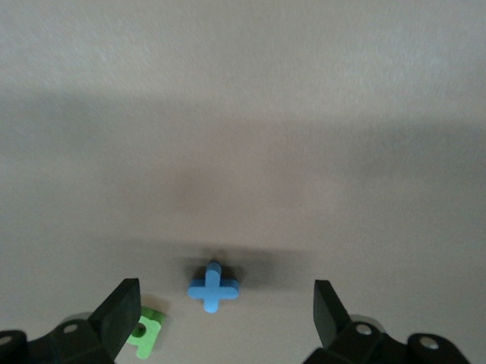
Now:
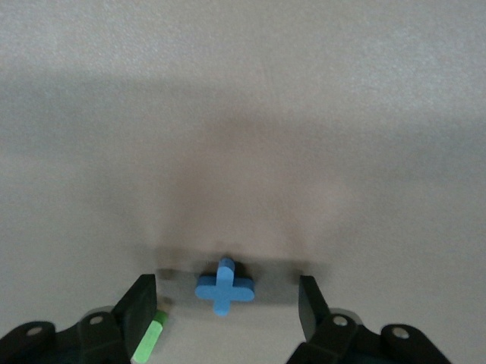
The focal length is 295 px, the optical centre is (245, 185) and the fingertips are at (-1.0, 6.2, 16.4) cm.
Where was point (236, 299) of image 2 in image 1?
[224, 297]
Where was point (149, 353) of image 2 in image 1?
[150, 350]
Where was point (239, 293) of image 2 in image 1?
[226, 292]
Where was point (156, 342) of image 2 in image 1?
[155, 339]
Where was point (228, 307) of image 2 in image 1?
[217, 305]
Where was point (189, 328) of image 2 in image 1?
[184, 325]
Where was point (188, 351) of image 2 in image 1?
[185, 346]
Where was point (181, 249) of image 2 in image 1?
[175, 249]
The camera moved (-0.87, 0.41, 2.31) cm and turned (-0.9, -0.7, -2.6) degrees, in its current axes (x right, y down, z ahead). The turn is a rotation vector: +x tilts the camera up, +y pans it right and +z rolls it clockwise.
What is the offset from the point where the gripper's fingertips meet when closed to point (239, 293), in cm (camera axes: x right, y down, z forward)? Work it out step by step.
In image 1: (226, 292)
Lens distortion: small
Corrected for the turn = (226, 292) rotated by (0.9, 0.7, 2.6) degrees = (225, 286)
Shift in x = 225 - 239 = -14 px
Pixels from centre = 225 - 245 = -20 px
Depth = (focal length · move right - pixels from centre · move ahead) / shift = (295 · (-0.87) - (-20) · 2.31) / (-14) = (-256.65 - (-46.2)) / (-14) = -210.45 / (-14) = 15.0 cm
Right of the camera = (x - centre x) · depth / focal length = (239 - 245) · 15.0 / 295 = -0.3 cm
Down from the camera = (y - centre y) · depth / focal length = (293 - 185) · 15.0 / 295 = 5.5 cm
Offset = (right, down, depth) - fingertips = (-0.3, 5.5, 15.0) - (-1.0, 6.2, 16.4) = (0.7, -0.7, -1.4) cm
Between the fingers? yes
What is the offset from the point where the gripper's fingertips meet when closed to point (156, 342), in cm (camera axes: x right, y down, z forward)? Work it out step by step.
In image 1: (155, 339)
Lens distortion: small
Corrected for the turn = (155, 339) rotated by (0.9, 0.7, 2.6) degrees = (153, 328)
Shift in y = 328 - 342 = -14 px
Pixels from centre = 328 - 185 = 143 px
Depth = (focal length · move down - pixels from centre · move ahead) / shift = (295 · 0.41 - 143 · 2.31) / (-14) = (120.95 - 330.33) / (-14) = -209.38 / (-14) = 15.0 cm
Right of the camera = (x - centre x) · depth / focal length = (156 - 245) · 15.0 / 295 = -4.5 cm
Down from the camera = (y - centre y) · depth / focal length = (342 - 185) · 15.0 / 295 = 8.0 cm
Offset = (right, down, depth) - fingertips = (-4.5, 8.0, 15.0) - (-1.0, 6.2, 16.4) = (-3.5, 1.8, -1.4) cm
Between the fingers? maybe
